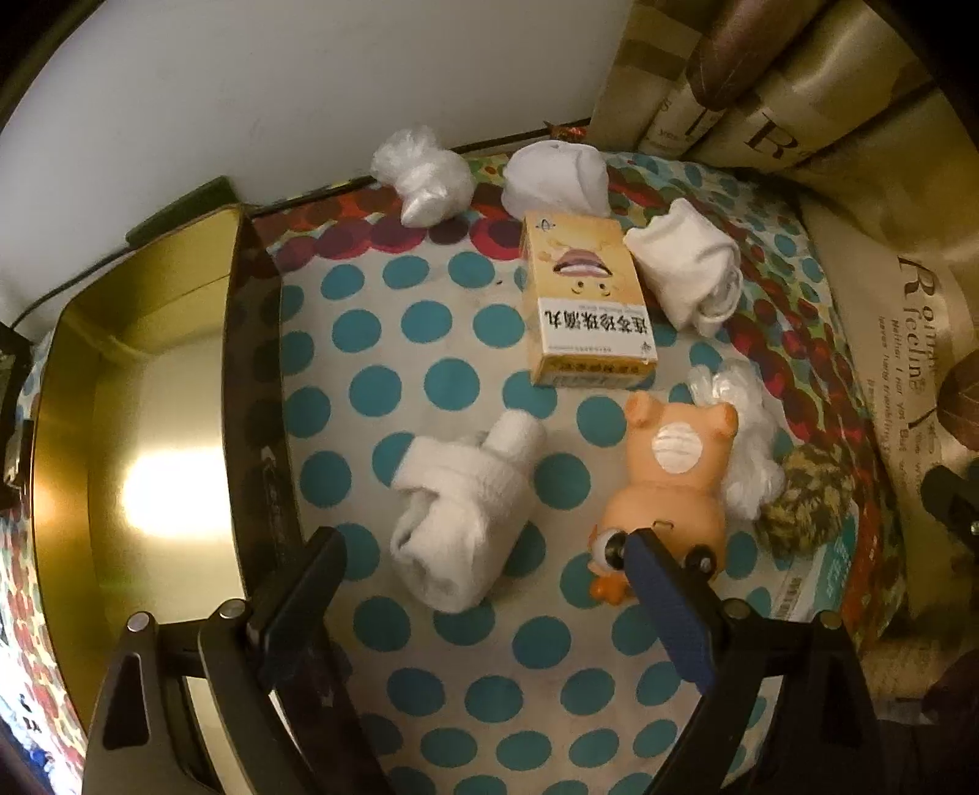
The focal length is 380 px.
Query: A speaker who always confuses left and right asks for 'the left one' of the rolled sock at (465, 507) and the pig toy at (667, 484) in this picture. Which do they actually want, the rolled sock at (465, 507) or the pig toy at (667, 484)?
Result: the pig toy
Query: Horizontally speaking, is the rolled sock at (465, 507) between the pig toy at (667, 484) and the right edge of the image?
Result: no
